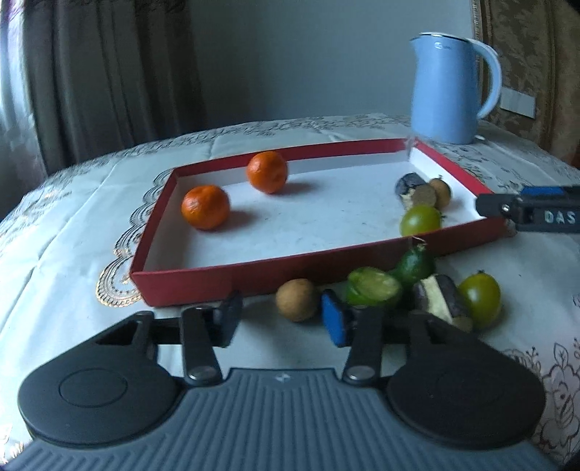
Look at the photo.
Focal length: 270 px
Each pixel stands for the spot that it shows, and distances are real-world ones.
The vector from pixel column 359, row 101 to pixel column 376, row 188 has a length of 37.9 inches.
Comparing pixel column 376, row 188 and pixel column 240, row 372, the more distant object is pixel column 376, row 188.
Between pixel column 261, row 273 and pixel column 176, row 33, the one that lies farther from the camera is pixel column 176, row 33.
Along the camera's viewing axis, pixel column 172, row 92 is 39.4 inches out.
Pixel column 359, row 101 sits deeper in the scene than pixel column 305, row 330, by 35.8 inches.
